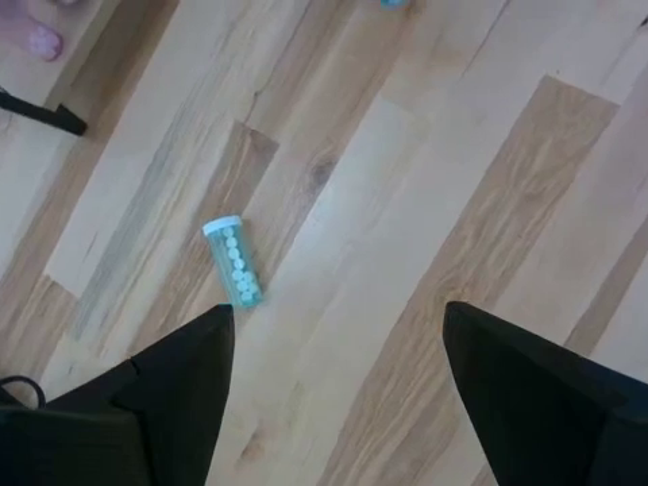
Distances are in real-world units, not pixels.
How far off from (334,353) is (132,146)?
0.223 meters

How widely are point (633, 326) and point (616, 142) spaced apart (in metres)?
0.109

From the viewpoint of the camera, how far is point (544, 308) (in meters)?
0.273

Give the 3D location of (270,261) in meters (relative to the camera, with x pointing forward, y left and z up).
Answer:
(0.310, 0.039, -0.013)

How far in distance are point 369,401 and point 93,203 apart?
26.2 centimetres

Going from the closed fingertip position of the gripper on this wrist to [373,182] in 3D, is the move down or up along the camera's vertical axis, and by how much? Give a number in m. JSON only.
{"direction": "up", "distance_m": 0.061}

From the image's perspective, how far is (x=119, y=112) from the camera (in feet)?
1.125

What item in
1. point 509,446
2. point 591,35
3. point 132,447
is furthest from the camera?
point 591,35

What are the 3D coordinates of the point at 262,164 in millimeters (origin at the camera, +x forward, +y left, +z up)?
(316, 45, 57)

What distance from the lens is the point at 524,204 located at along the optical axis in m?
0.279

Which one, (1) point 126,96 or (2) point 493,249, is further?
(1) point 126,96

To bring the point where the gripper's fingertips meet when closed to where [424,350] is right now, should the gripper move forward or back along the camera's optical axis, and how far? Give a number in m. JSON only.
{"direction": "forward", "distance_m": 0.176}

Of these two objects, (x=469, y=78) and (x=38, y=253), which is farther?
(x=38, y=253)

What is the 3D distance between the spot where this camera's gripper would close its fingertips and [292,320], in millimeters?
200

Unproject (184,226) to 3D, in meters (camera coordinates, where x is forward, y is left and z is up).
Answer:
(0.326, 0.106, 0.013)

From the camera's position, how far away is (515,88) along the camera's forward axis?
28.3 cm

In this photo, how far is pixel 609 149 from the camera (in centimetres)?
27.1

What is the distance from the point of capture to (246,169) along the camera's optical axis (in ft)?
1.044

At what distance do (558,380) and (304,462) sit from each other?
10.59 inches

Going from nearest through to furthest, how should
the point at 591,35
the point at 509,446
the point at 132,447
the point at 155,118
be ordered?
the point at 132,447
the point at 509,446
the point at 591,35
the point at 155,118

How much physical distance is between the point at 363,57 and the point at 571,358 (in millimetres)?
273

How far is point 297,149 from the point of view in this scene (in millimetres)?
311

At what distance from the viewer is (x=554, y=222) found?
0.901ft

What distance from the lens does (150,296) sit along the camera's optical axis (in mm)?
329

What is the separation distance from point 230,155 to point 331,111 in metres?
0.081

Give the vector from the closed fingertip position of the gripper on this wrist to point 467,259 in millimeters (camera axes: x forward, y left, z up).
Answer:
(174, -87, 9)

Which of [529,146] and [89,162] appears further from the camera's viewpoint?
[89,162]
